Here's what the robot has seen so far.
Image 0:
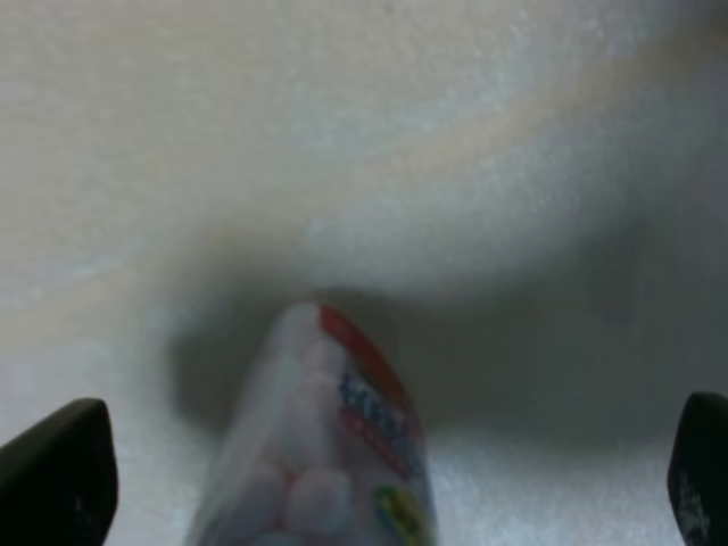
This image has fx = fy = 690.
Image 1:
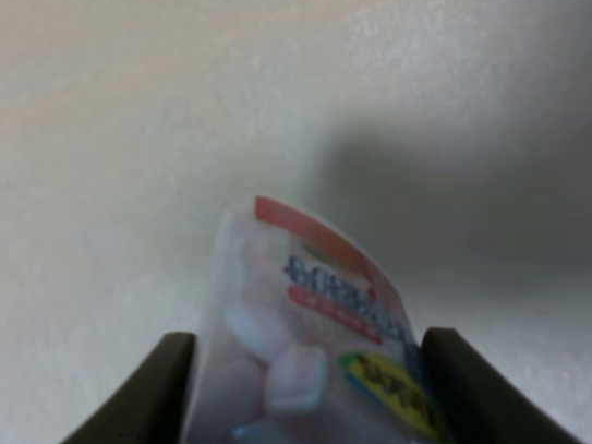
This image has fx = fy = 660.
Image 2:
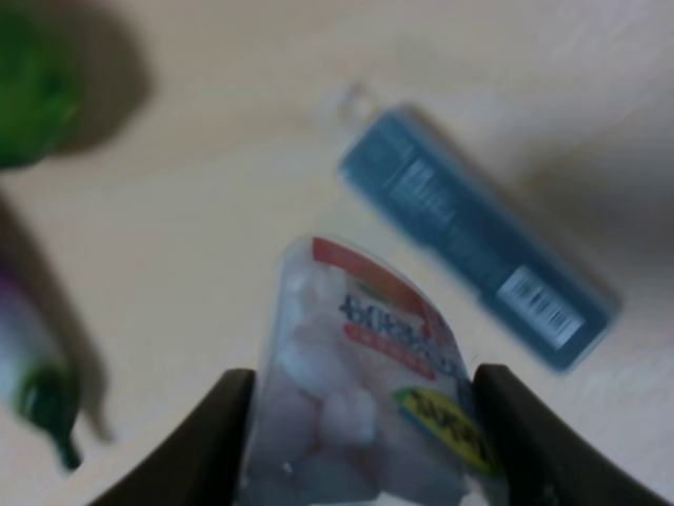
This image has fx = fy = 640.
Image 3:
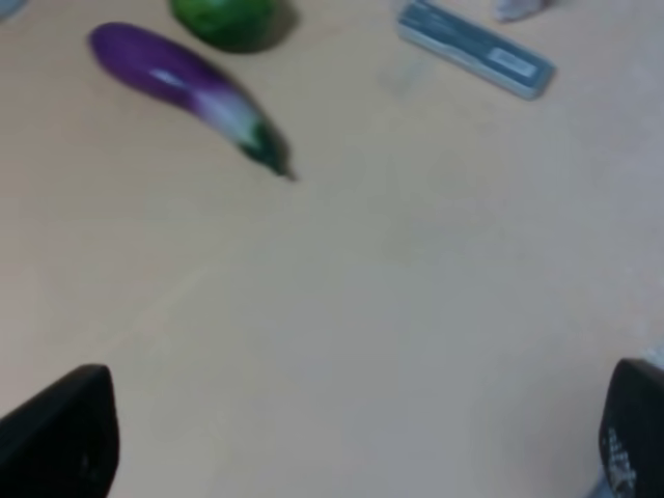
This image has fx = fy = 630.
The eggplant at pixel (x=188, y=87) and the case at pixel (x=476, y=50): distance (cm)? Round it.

22 centimeters

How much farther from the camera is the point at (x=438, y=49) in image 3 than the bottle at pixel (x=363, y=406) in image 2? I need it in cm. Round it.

41 centimeters

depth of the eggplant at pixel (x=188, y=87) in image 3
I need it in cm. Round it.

47 centimeters

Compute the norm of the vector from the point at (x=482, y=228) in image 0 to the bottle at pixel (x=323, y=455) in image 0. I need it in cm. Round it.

6 centimeters

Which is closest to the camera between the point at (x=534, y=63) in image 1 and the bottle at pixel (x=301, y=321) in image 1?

The bottle at pixel (x=301, y=321) in image 1

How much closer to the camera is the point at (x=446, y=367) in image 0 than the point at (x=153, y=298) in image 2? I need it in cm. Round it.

12 centimeters

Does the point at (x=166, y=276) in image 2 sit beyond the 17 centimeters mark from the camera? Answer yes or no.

Yes

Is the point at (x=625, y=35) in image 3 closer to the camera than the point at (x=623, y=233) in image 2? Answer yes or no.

No

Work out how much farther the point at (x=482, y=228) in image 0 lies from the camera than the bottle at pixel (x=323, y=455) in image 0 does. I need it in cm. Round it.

3 centimeters

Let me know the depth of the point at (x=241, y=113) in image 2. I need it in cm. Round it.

25 centimeters

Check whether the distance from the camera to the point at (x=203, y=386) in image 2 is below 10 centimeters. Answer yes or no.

No

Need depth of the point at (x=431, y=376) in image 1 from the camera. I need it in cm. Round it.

11 centimeters

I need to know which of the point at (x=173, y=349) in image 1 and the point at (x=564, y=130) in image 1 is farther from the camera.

The point at (x=564, y=130) in image 1

